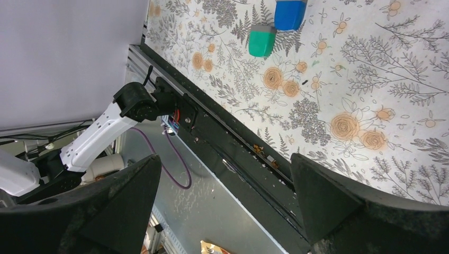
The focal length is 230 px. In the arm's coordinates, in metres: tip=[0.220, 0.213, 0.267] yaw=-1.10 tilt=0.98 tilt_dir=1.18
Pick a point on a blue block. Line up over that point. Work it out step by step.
Blue block: at (290, 18)
Going straight down, the gripper lands at: (351, 116)
Gap right in the picture ≈ -0.092 m
Gap up in the picture ≈ 0.146 m
Picture right, in the arm's axes = (cos(yaw), sin(yaw)) = (cos(-1.10), sin(-1.10)) = (0.454, -0.891)
Picture up, in the arm's axes = (-sin(yaw), cos(yaw)) = (0.891, 0.454)
Move = gap right × picture right + gap up × picture up = -0.092 × (0.454, -0.891) + 0.146 × (0.891, 0.454) = (0.088, 0.148) m
New position = tip + move = (0.220, 0.213) + (0.088, 0.148) = (0.308, 0.361) m
Distance to move = √(0.088² + 0.148²) = 0.172 m
Lined up already (within 0.02 m)? 0.172 ≥ 0.02, so no
